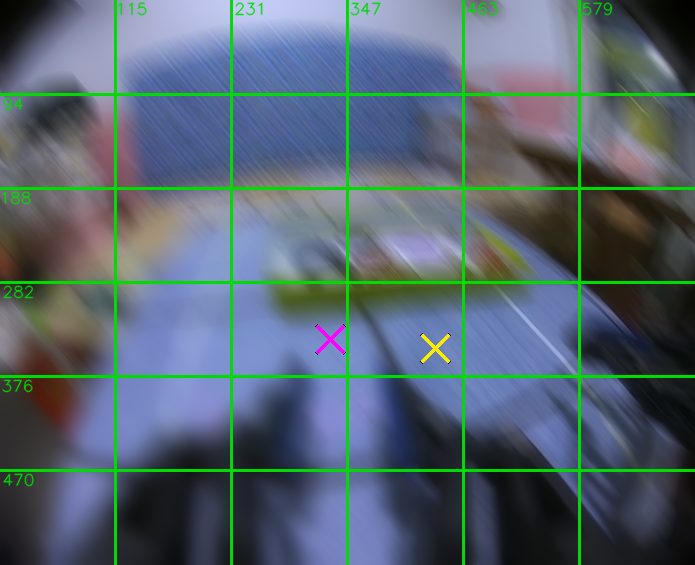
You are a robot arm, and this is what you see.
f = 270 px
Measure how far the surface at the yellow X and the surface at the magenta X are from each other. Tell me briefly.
Just about 0.082 m.
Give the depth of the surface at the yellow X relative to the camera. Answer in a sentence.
It's about 0.198 m away.
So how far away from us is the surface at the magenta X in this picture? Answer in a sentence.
The camera is 0.208 m from the surface at the magenta X.
